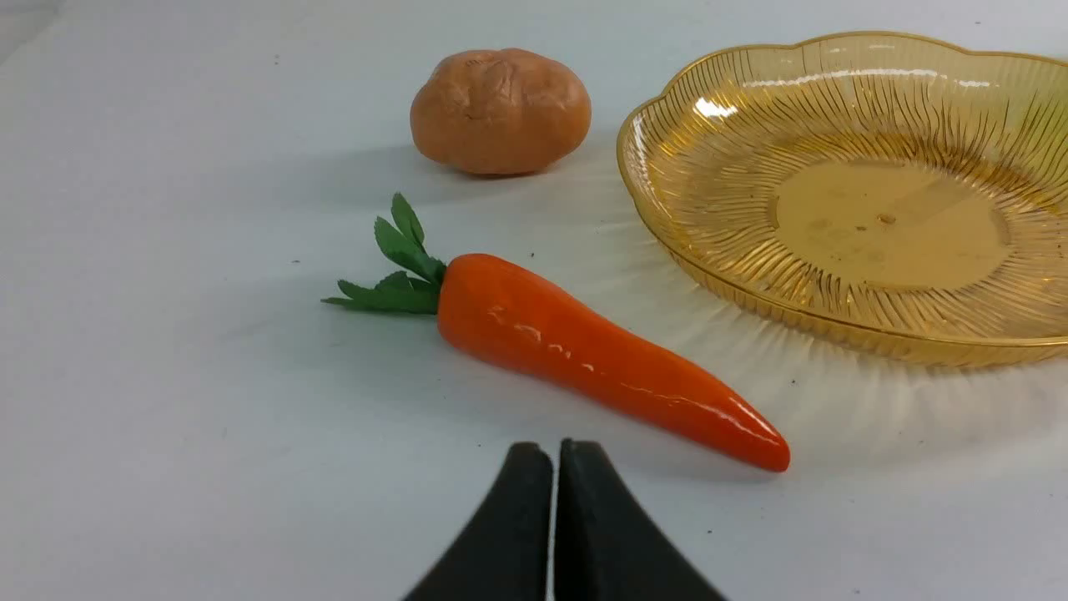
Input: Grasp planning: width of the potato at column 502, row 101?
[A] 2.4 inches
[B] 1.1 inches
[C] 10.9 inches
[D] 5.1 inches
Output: [A] 2.4 inches
